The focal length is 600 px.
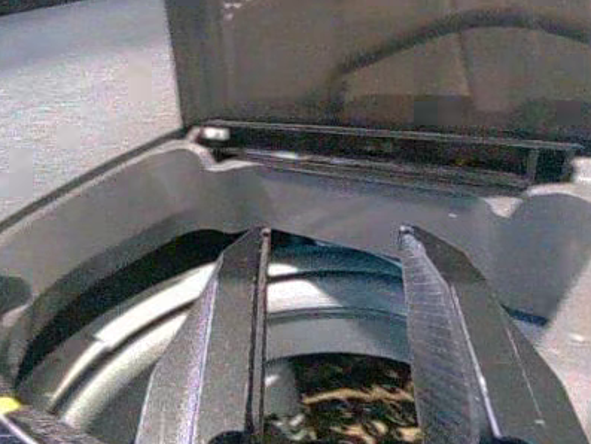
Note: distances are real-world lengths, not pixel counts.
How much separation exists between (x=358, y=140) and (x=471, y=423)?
0.400 meters

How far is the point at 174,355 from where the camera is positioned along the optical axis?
7.7 cm

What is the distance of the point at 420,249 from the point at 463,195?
287mm

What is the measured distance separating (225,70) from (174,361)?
0.481 meters

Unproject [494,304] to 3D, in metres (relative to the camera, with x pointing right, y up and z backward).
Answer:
(0.027, -0.011, -0.084)

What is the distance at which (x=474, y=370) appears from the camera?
7.4cm

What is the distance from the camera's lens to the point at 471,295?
84mm

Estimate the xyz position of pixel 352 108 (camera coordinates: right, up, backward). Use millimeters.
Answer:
(44, 89, -466)

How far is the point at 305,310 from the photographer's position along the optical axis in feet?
1.795

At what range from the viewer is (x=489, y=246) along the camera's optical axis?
368 millimetres

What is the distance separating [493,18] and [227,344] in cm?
33.0

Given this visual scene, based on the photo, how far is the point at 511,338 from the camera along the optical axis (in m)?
0.079

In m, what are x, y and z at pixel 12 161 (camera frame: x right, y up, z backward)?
(-0.299, 0.064, -0.623)

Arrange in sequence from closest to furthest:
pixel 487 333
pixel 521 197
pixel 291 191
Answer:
pixel 487 333 < pixel 521 197 < pixel 291 191

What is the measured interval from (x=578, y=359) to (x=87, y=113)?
0.590m

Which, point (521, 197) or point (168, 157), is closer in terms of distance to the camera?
point (521, 197)

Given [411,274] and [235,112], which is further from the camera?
[235,112]

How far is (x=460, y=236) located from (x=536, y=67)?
0.110m

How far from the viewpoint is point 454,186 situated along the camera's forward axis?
1.251 feet

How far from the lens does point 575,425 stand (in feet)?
0.230

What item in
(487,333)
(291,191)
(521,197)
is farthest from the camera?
(291,191)

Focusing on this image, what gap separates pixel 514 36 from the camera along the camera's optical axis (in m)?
0.347

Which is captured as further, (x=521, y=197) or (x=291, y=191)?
(x=291, y=191)
